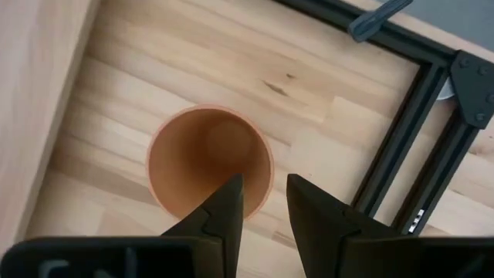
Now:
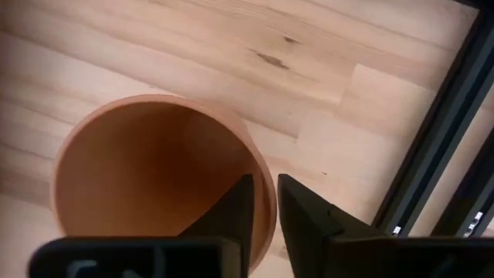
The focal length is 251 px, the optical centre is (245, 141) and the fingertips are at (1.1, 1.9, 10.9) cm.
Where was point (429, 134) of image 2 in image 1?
[385, 149]
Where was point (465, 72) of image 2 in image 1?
[409, 107]
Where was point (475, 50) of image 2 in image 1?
[415, 92]
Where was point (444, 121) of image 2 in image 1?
[395, 140]
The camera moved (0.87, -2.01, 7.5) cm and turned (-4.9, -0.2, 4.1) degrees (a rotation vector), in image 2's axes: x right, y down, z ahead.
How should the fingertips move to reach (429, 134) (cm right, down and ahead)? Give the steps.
In image 1: (385, 149)
Lens distortion: small
Corrected for the turn = (385, 149) rotated by (4.9, 0.2, -4.1) degrees = (386, 117)
Disparity in x = 386 - 429 = -43 px
Pixels from centre = 386 - 245 = 141 px
Depth = (focal length * move right - pixels from centre * move ahead) / disparity = (251 * 0.87 - 141 * 7.5) / (-43) = (218.37 - 1057.5) / (-43) = -839.13 / (-43) = 19.5 cm
Right of the camera = (x - centre x) * depth / focal length = (429 - 245) * 19.5 / 251 = 14.3 cm
Down from the camera = (y - centre y) * depth / focal length = (134 - 141) * 19.5 / 251 = -0.5 cm
From the fingertips = (right, down, depth) - fingertips = (14.3, -0.5, 19.5) - (1.1, 1.9, 10.9) = (13.2, -2.4, 8.6) cm
Between the fingers? no
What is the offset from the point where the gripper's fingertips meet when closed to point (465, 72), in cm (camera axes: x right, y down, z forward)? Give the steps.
In image 1: (409, 107)
Lens distortion: small
Corrected for the turn = (409, 107) rotated by (4.9, 0.2, -4.1) degrees = (409, 73)
Disparity in x = 409 - 465 = -56 px
Pixels from centre = 409 - 245 = 164 px
Depth = (focal length * move right - pixels from centre * move ahead) / disparity = (251 * 0.87 - 164 * 7.5) / (-56) = (218.37 - 1230) / (-56) = -1011.63 / (-56) = 18.1 cm
Right of the camera ~ 16.1 cm
Down from the camera ~ -5.0 cm
From the fingertips = (right, down, depth) - fingertips = (16.1, -5.0, 18.1) - (1.1, 1.9, 10.9) = (15.0, -6.9, 7.2) cm
Between the fingers? no
